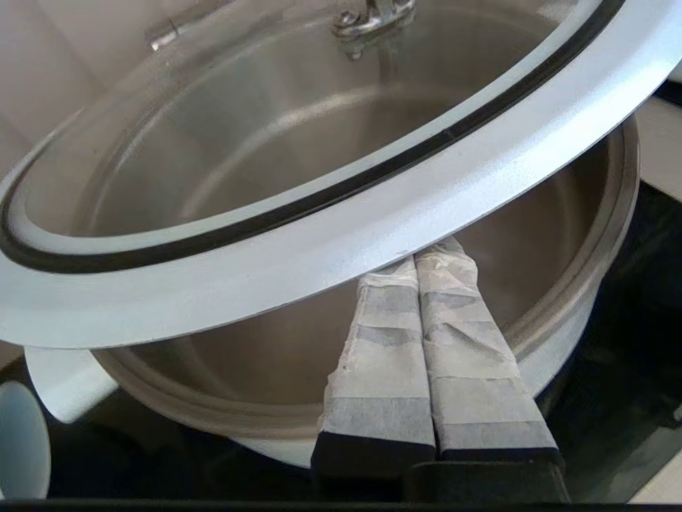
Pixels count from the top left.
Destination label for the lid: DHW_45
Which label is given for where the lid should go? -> The lid should go to DHW_45.
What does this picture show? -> A gripper with tape-wrapped fingers is at the rim of a large round pot, with a glass lid tilted above it.
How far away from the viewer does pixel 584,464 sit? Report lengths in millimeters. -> 236 millimetres
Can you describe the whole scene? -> A large round pot with a light-coloured outside sits on a dark surface, and a clear lid with a wide silvery rim and a dark ring is tilted over it. Two gripper fingers wrapped in pale tape reach in from the bottom, touching or passing under the lid's edge. A pale wall is visible at the upper left, and part of a pale rounded object shows at the lower left.
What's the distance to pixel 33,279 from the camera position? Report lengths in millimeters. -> 168 millimetres
